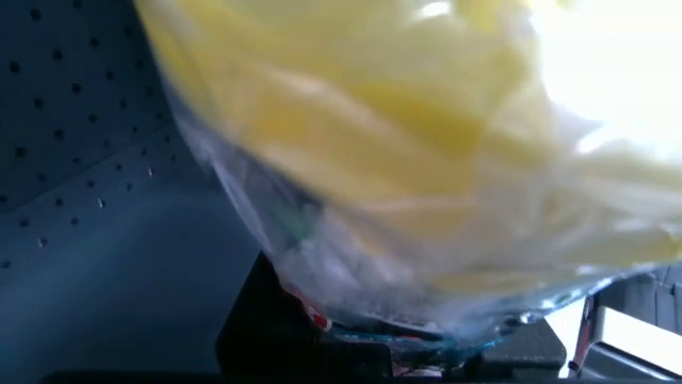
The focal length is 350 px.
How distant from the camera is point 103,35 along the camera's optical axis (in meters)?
0.243

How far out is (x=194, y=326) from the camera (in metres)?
0.251

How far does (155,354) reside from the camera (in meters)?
0.235

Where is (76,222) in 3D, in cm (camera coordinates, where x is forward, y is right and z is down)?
(28.3, -21.7, 2.2)

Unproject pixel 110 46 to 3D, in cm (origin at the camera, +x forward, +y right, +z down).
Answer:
(24.9, -16.7, -10.8)

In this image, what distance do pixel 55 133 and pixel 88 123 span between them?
0.022m

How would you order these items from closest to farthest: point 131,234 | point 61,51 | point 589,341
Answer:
point 61,51 < point 131,234 < point 589,341

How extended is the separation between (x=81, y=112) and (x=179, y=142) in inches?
3.77

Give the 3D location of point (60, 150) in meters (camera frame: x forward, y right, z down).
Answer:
(0.252, -0.205, -0.033)

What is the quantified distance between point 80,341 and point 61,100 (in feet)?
0.543

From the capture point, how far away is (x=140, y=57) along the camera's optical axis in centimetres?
27.2

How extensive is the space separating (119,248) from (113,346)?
84 mm

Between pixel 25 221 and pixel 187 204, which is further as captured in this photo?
pixel 187 204

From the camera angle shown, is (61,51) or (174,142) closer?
(61,51)

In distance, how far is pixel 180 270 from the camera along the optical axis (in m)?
0.280

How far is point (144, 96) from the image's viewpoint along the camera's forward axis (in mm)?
289

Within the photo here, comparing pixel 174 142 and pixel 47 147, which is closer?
pixel 47 147

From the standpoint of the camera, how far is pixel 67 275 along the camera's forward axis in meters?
0.265

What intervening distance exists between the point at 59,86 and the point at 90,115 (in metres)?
0.032

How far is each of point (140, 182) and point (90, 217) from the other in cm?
4.9

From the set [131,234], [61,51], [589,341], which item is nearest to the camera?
[61,51]

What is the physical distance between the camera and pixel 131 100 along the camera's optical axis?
11.07 inches

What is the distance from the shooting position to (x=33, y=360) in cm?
22.3
